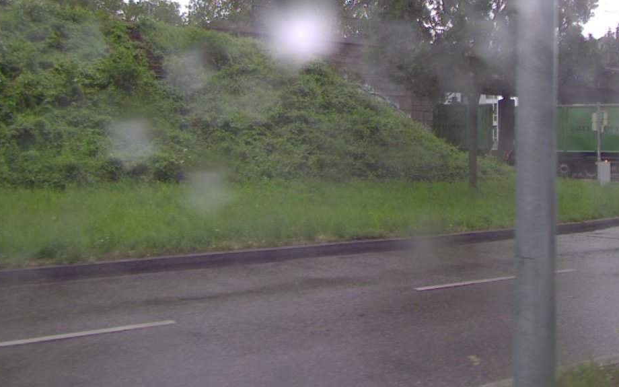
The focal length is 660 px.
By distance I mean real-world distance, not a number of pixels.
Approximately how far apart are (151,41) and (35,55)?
5143 mm

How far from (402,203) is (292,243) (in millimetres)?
5096

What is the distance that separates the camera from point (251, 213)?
11590mm

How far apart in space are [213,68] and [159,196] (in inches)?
410

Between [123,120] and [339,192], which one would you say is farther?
[123,120]

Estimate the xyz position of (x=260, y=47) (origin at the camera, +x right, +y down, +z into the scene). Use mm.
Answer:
(-2018, -5717, 26626)

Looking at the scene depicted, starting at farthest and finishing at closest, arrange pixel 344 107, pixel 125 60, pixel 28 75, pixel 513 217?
pixel 344 107 > pixel 125 60 > pixel 28 75 > pixel 513 217

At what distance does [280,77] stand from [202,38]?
126 inches

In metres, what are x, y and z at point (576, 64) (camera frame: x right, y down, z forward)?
(6.59, -3.07, 16.38)

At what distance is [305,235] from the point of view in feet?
36.2

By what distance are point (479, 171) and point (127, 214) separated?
1335 centimetres

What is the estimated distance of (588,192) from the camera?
58.9ft

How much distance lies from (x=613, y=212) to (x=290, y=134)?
954 centimetres

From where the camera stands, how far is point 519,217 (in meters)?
2.75

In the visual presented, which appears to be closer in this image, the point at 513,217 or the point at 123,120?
the point at 513,217

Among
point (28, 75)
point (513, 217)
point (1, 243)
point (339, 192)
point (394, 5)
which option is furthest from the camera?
point (28, 75)

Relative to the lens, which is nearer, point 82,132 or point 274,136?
point 82,132

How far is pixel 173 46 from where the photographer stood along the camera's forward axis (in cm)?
2385

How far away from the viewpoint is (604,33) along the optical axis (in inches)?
3013

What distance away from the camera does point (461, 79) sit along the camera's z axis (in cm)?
1826

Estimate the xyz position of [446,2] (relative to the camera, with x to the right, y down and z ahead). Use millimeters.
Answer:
(3995, -5362, 19080)

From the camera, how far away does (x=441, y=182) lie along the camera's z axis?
18.7 metres

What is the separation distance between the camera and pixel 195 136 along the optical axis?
19116 mm
